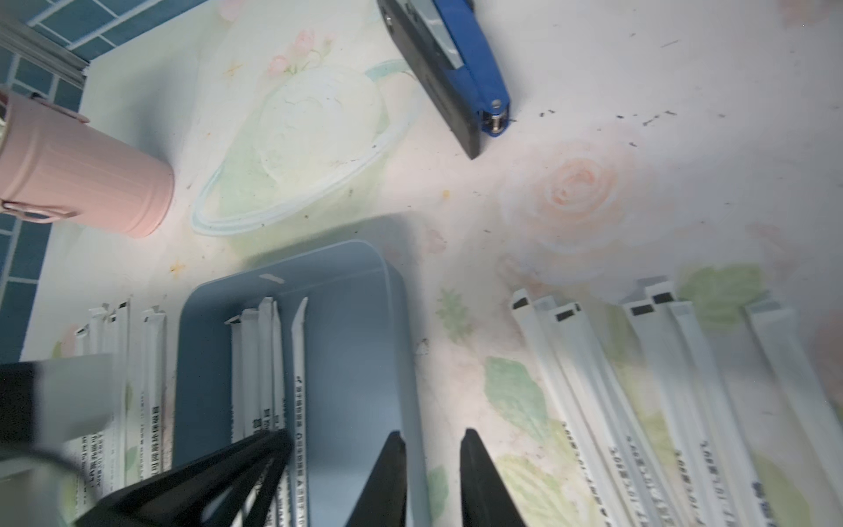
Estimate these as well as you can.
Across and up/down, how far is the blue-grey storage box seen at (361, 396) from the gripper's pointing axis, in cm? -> 4.7 cm left / 8.4 cm down
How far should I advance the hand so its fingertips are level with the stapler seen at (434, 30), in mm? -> 214 mm
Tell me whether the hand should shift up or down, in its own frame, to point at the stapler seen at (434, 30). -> up
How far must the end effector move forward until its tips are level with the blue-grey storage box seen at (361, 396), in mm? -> 93 mm
